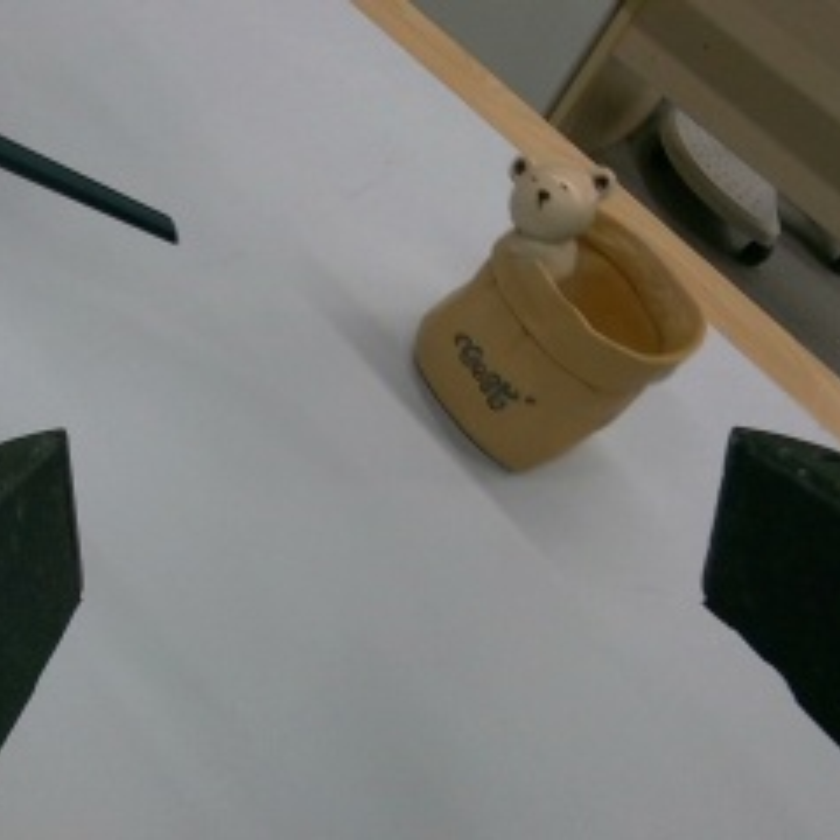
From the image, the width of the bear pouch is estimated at 10 cm.
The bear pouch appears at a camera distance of 26 cm.
